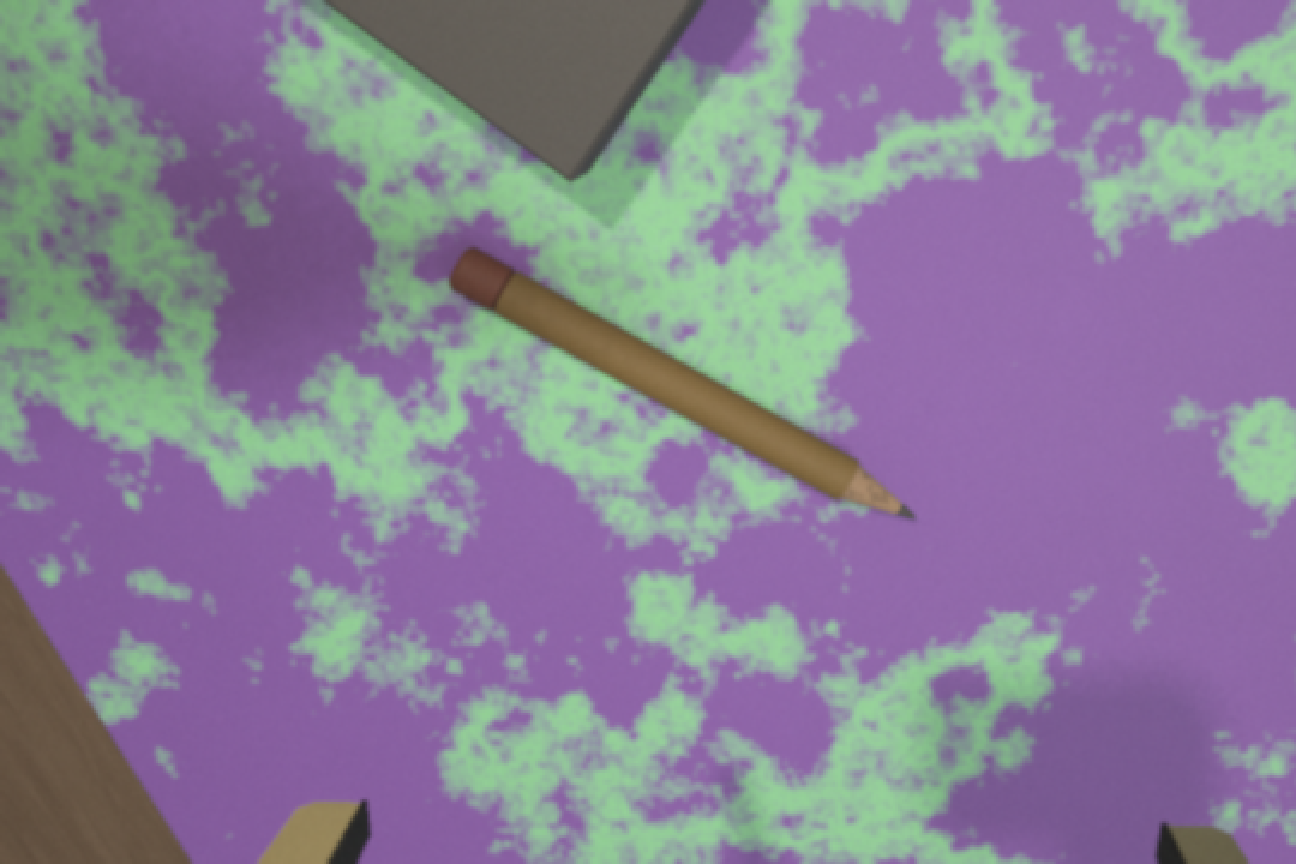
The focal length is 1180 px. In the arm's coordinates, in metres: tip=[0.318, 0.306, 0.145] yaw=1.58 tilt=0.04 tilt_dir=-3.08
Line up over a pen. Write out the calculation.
Pen: pixel (668, 380)
Going straight down, the gripper lands at: (776, 393)
Offset right in the picture: about -0.022 m
Offset up in the picture: about 0.005 m
Picture right, in the arm's axes = (cos(yaw), sin(yaw)) = (cos(1.58), sin(1.58)) = (-0.009, 1.000)
Picture up, in the arm's axes = (-sin(yaw), cos(yaw)) = (-1.000, -0.009)
Move = offset right * picture right + offset up * picture up = -0.022 * (-0.009, 1.000) + 0.005 * (-1.000, -0.009) = (-0.005, -0.022) m
Goal = tip + move = (0.318, 0.306) + (-0.005, -0.022) = (0.313, 0.284) m
Distance to move = sqrt((-0.005)^2 + (-0.022)^2) = 0.023 m
Already lined up (within 0.02 m)? 0.023 >= 0.02, so no
